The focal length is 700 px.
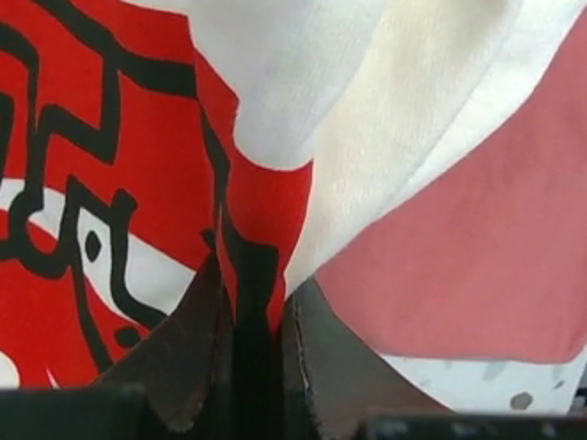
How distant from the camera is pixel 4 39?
196 millimetres

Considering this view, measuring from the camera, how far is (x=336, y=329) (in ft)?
0.33

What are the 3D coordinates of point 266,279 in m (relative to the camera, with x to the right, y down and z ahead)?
(-0.004, 0.009, 0.112)

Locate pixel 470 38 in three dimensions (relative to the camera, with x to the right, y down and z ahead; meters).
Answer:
(0.026, -0.027, 0.102)

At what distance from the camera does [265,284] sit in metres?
0.11

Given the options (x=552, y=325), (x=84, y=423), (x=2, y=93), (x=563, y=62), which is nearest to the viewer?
(x=84, y=423)

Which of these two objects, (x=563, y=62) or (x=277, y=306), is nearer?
(x=277, y=306)

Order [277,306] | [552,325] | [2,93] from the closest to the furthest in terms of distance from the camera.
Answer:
[277,306] → [2,93] → [552,325]

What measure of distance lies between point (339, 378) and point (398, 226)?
0.650 ft

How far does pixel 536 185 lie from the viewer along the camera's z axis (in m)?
0.30

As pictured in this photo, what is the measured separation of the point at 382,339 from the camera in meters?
0.30

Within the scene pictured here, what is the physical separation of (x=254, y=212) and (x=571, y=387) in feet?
1.41

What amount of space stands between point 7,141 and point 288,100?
13.9 cm

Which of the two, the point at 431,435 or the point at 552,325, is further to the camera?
the point at 552,325

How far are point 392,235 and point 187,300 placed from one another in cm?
17.3

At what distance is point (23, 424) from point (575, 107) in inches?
11.24

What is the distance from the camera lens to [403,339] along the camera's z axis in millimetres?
305

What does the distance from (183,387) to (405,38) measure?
0.06m

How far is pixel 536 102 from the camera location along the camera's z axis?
27.4 centimetres

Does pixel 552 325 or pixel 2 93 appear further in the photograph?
pixel 552 325

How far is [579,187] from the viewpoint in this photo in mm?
309

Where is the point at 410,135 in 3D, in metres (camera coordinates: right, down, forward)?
(0.018, -0.013, 0.108)

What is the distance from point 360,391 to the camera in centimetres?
7.8
